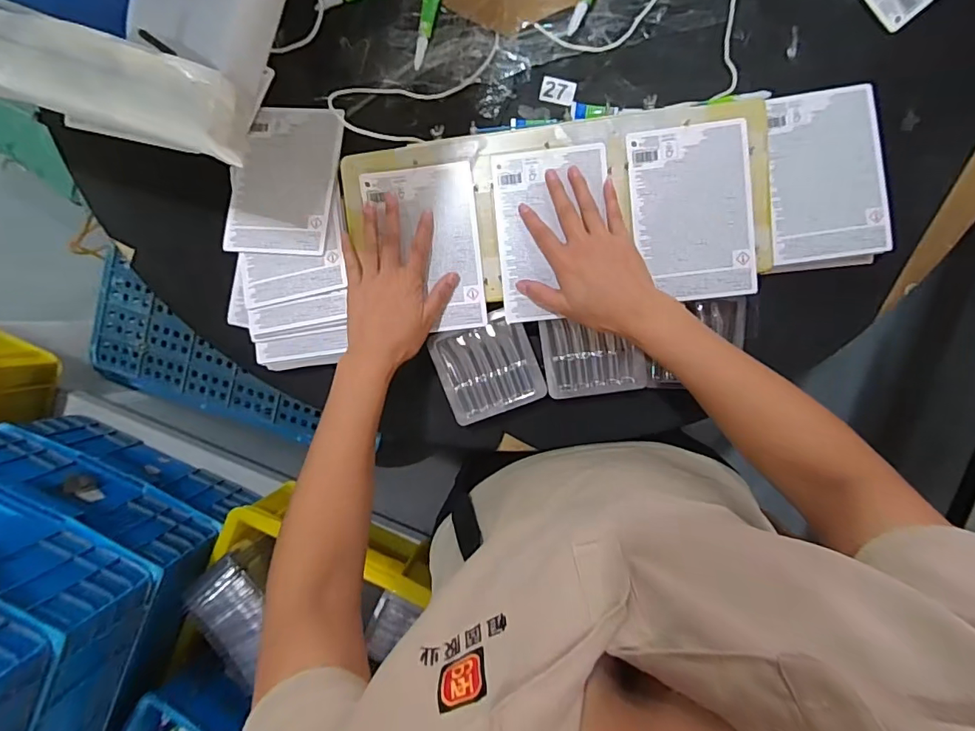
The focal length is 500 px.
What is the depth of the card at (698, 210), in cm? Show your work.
Edges: (690, 124), (690, 300)
Physical size ≈ 17.6 cm
Size in pixels = 300 − 124 = 176 px
Distance from the camera = focal length × physical size ÷ size in pixels = 500 × 17.6 ÷ 176 = 50.0 cm
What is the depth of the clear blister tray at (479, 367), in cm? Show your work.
Edges: (490, 312), (527, 404)
Physical size ≈ 10.7 cm
Size in pixels = √((527 − 490)² + (404 − 312)²) = 99 px
Distance from the camera = focal length × physical size ÷ size in pixels = 500 × 10.7 ÷ 99 = 54.0 cm
